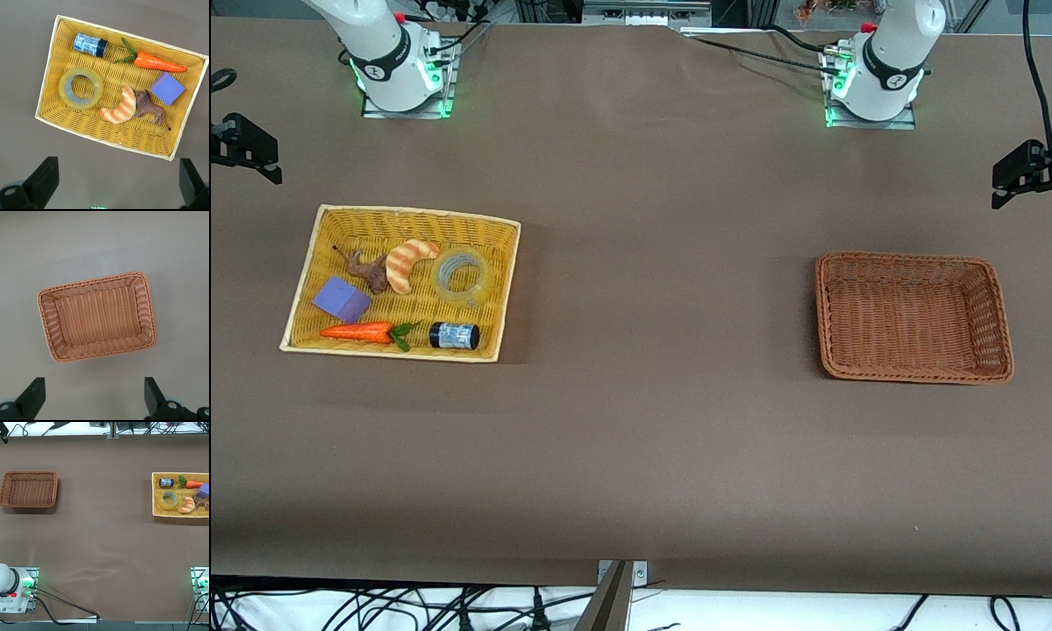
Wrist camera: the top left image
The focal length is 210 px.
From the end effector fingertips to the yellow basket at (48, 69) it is 43.8cm.
